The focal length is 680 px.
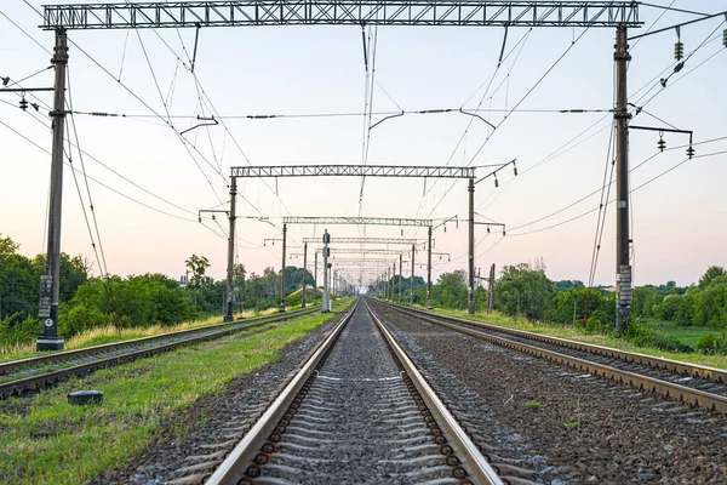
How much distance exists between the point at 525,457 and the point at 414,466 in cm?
112

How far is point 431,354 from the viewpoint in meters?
18.7

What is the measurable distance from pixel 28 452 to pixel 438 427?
4.26 m

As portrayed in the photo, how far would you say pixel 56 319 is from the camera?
19.4 metres

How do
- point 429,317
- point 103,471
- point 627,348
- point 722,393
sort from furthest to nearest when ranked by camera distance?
point 429,317
point 627,348
point 722,393
point 103,471

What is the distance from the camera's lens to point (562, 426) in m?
8.23

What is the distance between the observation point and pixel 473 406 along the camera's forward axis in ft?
31.8

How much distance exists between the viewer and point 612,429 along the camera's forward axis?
7965mm

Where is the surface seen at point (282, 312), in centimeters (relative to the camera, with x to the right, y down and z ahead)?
(-760, 657, 6381)

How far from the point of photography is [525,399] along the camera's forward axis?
34.3 feet

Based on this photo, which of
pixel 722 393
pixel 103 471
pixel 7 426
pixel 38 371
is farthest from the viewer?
pixel 38 371

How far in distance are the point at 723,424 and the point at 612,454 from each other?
2263mm

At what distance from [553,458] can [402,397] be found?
427 centimetres

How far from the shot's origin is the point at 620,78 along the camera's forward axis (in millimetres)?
23391

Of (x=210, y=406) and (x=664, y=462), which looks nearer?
(x=664, y=462)

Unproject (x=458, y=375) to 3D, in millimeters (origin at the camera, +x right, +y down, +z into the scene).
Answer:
(1932, 2696, 13750)

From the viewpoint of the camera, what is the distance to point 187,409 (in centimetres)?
943

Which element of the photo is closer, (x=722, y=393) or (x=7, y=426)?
(x=7, y=426)

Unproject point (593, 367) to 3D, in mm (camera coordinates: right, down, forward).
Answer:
(4654, 2542, 13719)

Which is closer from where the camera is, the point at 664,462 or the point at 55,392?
the point at 664,462

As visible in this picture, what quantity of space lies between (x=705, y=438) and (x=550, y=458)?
2.18 meters

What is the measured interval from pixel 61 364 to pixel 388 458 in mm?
11498

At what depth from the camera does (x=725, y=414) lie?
8664 mm
